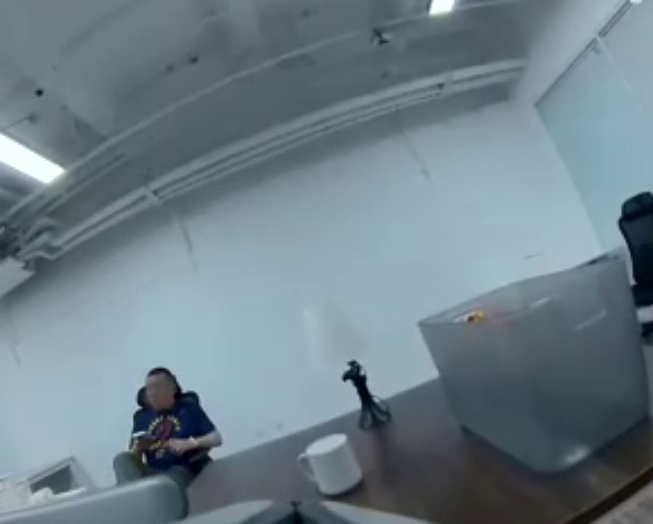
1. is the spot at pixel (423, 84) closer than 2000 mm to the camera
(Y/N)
N.
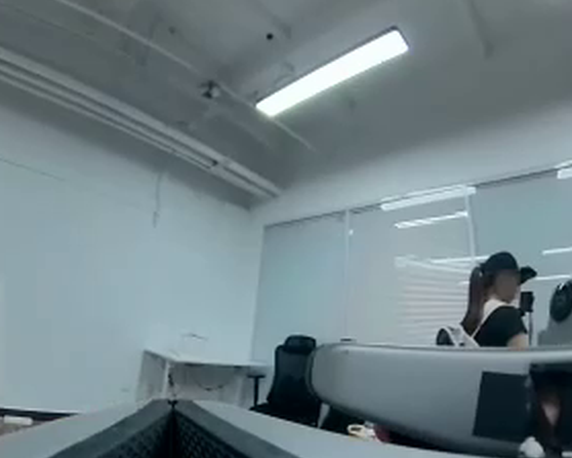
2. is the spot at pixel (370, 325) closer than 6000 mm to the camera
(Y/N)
Y.
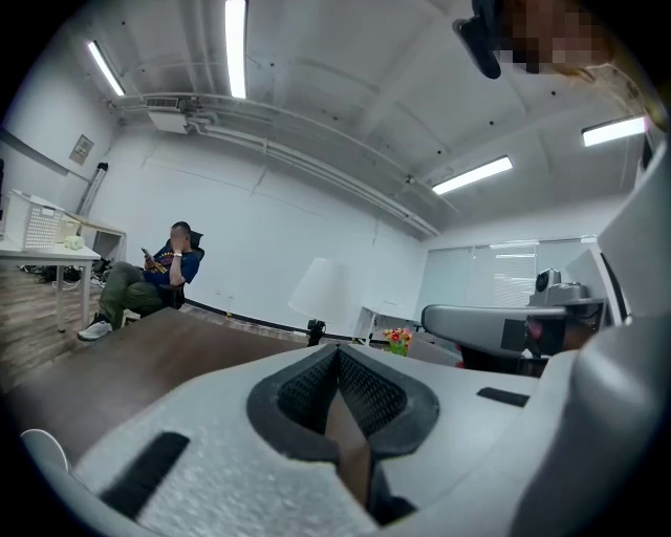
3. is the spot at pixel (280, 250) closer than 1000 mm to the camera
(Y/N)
N.
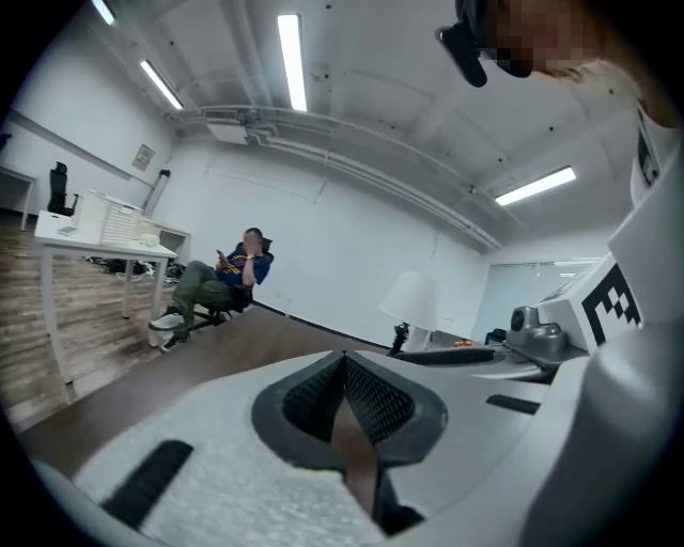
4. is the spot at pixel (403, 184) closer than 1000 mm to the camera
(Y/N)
N.
